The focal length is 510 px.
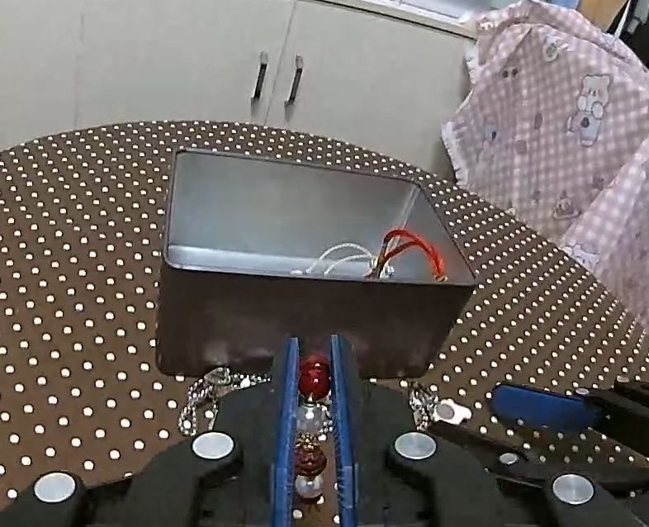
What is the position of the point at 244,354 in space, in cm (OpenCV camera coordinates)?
(-3.5, 4.1, 22.3)

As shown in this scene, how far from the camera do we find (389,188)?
0.952ft

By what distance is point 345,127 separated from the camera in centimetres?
101.5

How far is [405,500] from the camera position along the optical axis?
73mm

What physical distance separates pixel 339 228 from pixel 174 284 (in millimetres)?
133

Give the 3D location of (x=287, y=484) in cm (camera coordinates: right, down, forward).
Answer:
(-0.6, 3.5, 7.6)

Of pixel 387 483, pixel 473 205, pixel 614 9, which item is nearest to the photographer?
pixel 387 483

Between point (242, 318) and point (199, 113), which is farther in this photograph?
point (199, 113)

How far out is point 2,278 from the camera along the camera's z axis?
230 mm

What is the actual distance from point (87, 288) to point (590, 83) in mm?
863

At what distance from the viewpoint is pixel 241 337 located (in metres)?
0.216

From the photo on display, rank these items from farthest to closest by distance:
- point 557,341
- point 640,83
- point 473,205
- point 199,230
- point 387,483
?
point 640,83 > point 473,205 > point 557,341 > point 199,230 > point 387,483

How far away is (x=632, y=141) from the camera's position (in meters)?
0.700

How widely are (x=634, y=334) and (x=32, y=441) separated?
396mm

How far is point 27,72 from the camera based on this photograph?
2.456ft

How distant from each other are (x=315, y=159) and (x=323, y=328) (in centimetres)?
23.2

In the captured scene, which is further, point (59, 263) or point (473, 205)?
point (473, 205)

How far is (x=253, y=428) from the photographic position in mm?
89

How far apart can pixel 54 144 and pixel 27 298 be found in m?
0.158

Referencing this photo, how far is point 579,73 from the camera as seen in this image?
80.3cm

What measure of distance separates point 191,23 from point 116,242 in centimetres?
65.9

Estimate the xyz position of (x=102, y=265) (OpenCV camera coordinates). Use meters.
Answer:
(-0.121, 0.003, 0.262)

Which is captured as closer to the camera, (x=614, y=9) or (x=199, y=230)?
(x=199, y=230)
